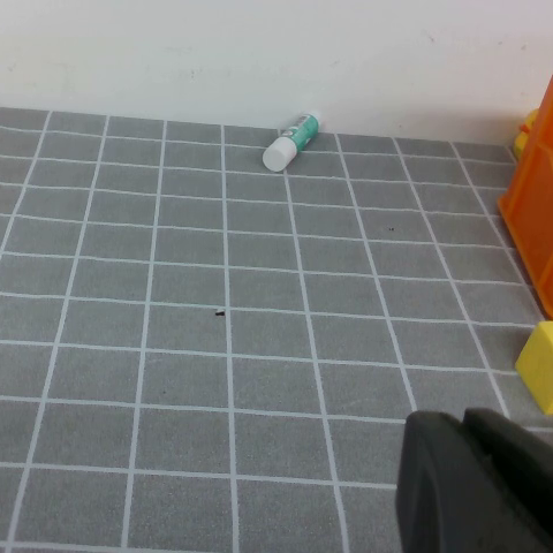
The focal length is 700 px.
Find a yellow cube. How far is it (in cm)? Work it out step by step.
Pixel: (538, 357)
Edges: (536, 325), (536, 402)
Size in pixels = 402 - 325 = 77 px
True size: about 4.0 cm
Depth = focal length * true size / size in pixels = 700 * 4.0 / 77 = 36.4 cm
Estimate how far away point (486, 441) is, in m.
0.098
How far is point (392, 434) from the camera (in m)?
0.343
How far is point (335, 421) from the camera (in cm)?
34.6
